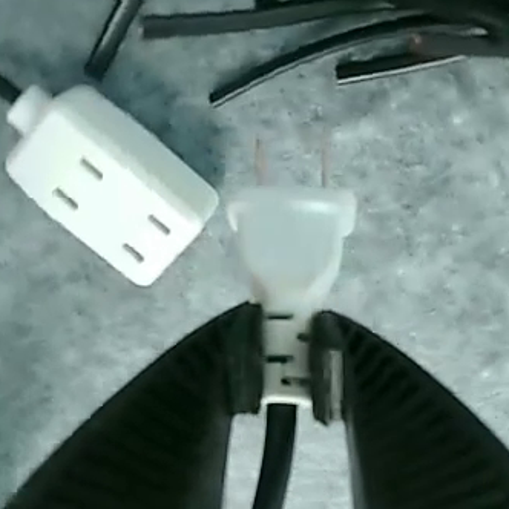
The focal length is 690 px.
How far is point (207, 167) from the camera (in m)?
0.195
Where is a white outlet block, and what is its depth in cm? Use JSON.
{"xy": [108, 198], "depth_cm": 17.9}
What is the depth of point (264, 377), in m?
0.117
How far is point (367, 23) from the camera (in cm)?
17.8
